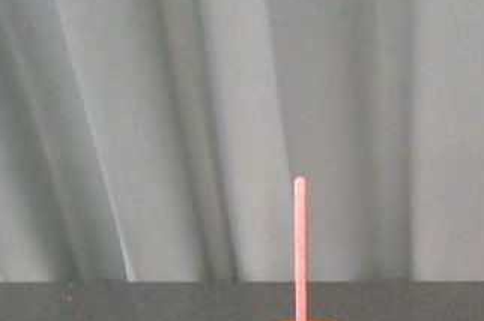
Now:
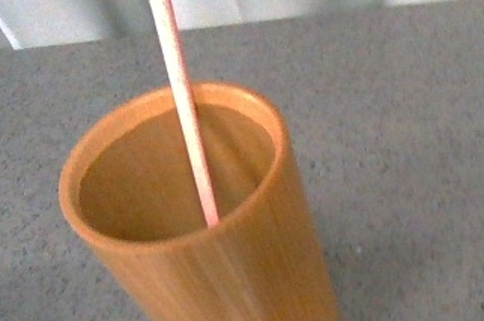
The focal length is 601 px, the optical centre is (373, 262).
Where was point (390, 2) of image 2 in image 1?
[415, 278]
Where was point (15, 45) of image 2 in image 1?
[131, 279]
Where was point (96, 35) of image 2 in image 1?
[194, 278]
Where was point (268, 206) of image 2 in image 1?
out of view
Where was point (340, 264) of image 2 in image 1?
out of view
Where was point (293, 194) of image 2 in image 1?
out of view
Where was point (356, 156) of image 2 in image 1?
out of view
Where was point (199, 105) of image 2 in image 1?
out of view
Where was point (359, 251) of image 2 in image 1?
out of view
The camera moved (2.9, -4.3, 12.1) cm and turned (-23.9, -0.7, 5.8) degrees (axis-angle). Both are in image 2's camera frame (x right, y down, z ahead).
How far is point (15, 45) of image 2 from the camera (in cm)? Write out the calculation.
Match in image 1: (131, 279)
Lens distortion: too large to triangulate
Estimated depth ≈ 49.9 cm
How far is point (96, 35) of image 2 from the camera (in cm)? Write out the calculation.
Match in image 1: (194, 278)
Lens distortion: small
Corrected for the turn = (194, 278) rotated by (23.9, 0.7, -5.8) degrees = (178, 35)
Disparity in x = 178 - 96 = 82 px
Pixels from centre = 178 - 373 = -195 px
Depth = (focal length * move right - pixels from centre * move ahead) / disparity = (601 * 2.9 - (-195) * 12.1) / 82 = (1742.9 - (-2359.5)) / 82 = 4102.4 / 82 = 50.0 cm
